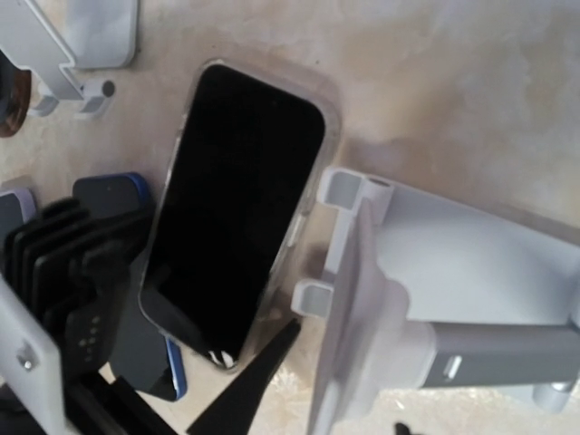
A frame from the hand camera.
- pixel (390, 262) distance from lens (inches): 7.6
- nearer to lens (pixel (323, 329) / pixel (192, 378)): pixel (323, 329)
- nearer item, pixel (457, 263) vs pixel (12, 59): pixel (457, 263)
- pixel (486, 85) z-depth (inches): 6.3
